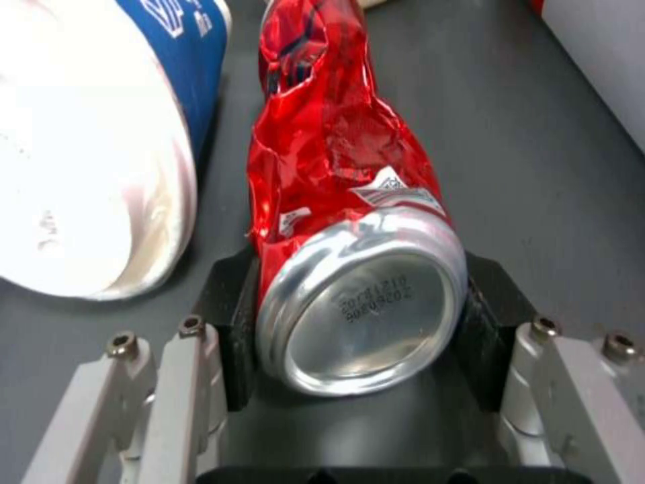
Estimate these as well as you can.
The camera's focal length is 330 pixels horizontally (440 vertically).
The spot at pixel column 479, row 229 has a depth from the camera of 134 millimeters.
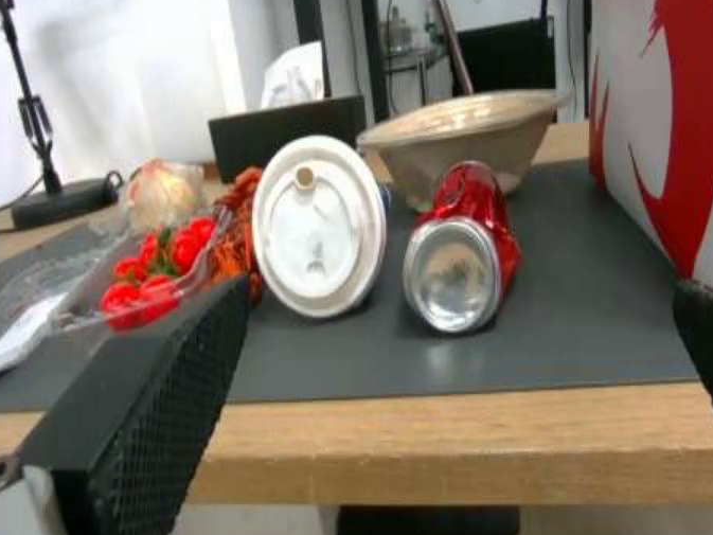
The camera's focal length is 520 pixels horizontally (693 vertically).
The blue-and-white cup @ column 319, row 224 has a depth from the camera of 339 millimeters.
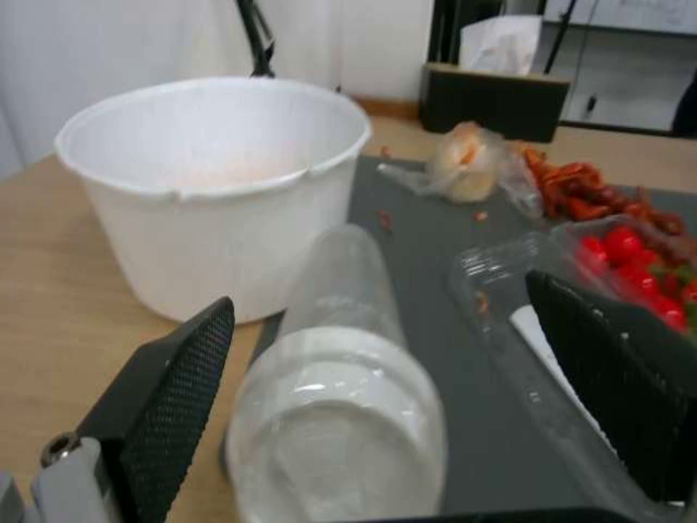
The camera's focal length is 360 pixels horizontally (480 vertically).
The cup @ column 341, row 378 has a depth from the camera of 119 millimeters.
